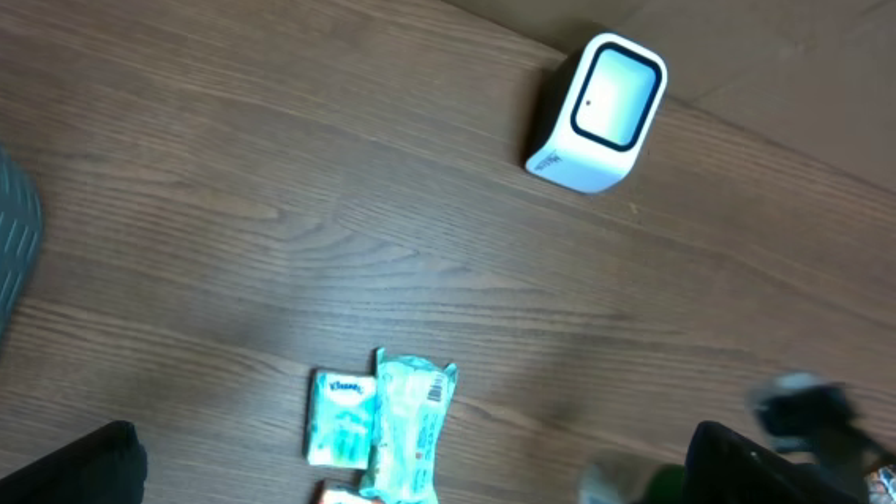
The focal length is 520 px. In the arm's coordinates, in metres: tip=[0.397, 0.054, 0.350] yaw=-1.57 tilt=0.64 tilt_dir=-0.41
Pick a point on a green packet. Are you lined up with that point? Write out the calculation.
Green packet: at (416, 386)
Going straight down, the gripper lands at: (270, 357)
Gap right in the image ≈ 0.122 m
Gap up in the image ≈ -0.024 m
Image right, in the arm's axes = (cos(yaw), sin(yaw)) = (cos(-1.57), sin(-1.57)) = (0.001, -1.000)
Image up, in the arm's axes = (-sin(yaw), cos(yaw)) = (1.000, 0.001)
Move = gap right × image right + gap up × image up = 0.122 × (0.001, -1.000) + (-0.024) × (1.000, 0.001) = (-0.024, -0.122) m
New position = tip + move = (0.397, 0.054) + (-0.024, -0.122) = (0.373, -0.068) m
Distance to move = √((-0.024)² + (-0.122)²) = 0.124 m
Lined up (within 0.02 m)? 0.124 ≥ 0.02, so no
